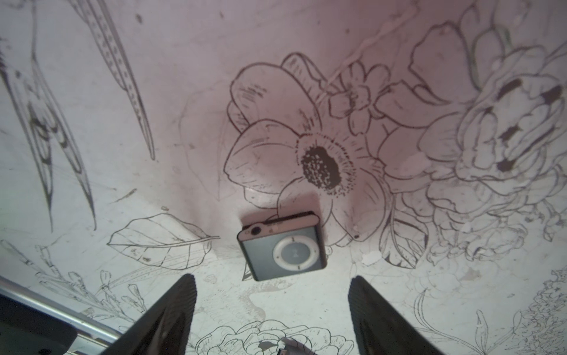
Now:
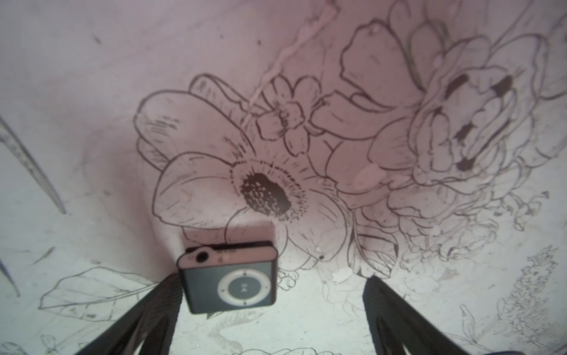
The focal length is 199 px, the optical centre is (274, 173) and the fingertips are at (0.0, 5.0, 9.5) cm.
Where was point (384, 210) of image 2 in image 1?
[422, 199]
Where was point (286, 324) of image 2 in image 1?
[309, 299]
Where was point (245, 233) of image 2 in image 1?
[296, 201]
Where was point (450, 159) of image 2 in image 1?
[492, 158]
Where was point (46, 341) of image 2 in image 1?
[103, 277]
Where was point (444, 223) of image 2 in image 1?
[475, 221]
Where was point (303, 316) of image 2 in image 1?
[327, 294]
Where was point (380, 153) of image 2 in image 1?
[429, 143]
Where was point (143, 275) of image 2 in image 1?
[200, 228]
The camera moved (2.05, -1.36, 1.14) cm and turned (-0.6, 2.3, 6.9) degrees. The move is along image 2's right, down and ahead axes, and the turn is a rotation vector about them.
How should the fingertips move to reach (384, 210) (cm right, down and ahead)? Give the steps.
Match in image 1: (422, 199)
Lens distortion: small
With the camera's turn undone = (422, 199) rotated by (0.6, -2.3, -6.9) degrees = (412, 179)
Disparity in y = 179 - 210 = -31 px
Pixels from centre = 179 - 173 = 6 px
Depth = (focal length * move down - pixels from centre * move ahead) / disparity = (199 * (-1.36) - 6 * 1.14) / (-31) = (-270.64 - 6.84) / (-31) = -277.48 / (-31) = 9.0 cm
Right of the camera = (x - centre x) * depth / focal length = (384 - 274) * 9.0 / 199 = 5.0 cm
Down from the camera = (y - centre y) * depth / focal length = (210 - 173) * 9.0 / 199 = 1.7 cm
From the fingertips = (right, down, depth) - fingertips = (5.0, 1.7, 9.0) - (0.0, 5.0, 9.5) = (5.0, -3.3, -0.5) cm
If I closed now, would that point be between the fingertips? no
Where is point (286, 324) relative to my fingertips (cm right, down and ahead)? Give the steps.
Match in image 1: (309, 299)
Lens distortion: small
With the camera's turn undone = (309, 299) rotated by (0.6, -2.3, -6.9) degrees = (315, 291)
Disparity in y = 291 - 324 = -33 px
Pixels from centre = 291 - 173 = 118 px
Depth = (focal length * move down - pixels from centre * move ahead) / disparity = (199 * (-1.36) - 118 * 1.14) / (-33) = (-270.64 - 134.52) / (-33) = -405.16 / (-33) = 12.3 cm
Right of the camera: about 0.7 cm
Down from the camera: about 8.7 cm
From the fingertips = (right, down, depth) - fingertips = (0.7, 8.7, 12.3) - (0.0, 5.0, 9.5) = (0.7, 3.7, 2.8) cm
If I closed now, would that point be between the fingertips? no
